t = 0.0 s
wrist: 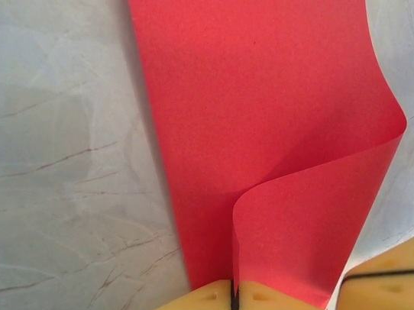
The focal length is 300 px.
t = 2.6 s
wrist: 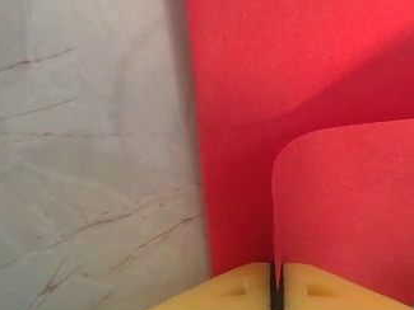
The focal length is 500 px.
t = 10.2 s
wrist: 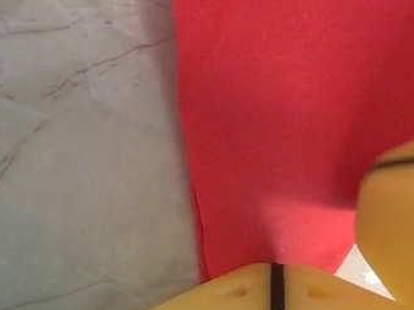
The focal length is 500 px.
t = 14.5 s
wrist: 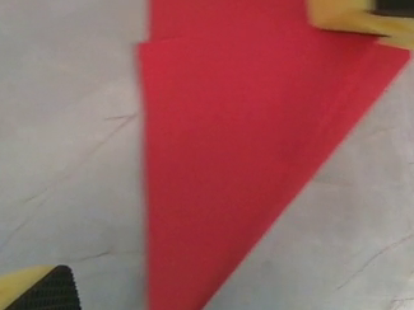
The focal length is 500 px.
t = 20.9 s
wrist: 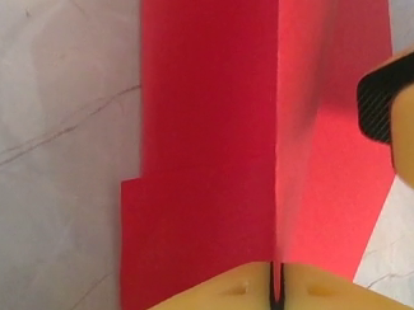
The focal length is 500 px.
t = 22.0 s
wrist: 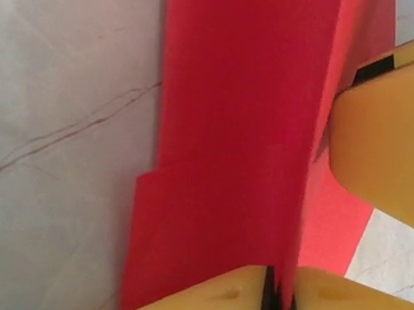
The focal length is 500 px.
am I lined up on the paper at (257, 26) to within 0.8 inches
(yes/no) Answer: No.
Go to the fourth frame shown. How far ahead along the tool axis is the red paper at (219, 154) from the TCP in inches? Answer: 2.6 inches.
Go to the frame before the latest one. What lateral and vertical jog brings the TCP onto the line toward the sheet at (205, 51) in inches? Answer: 0.6 inches left, 1.3 inches up.
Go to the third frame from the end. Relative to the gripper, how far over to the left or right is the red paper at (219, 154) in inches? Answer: 0.7 inches left.
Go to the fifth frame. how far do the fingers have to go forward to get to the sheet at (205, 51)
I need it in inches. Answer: 1.5 inches.
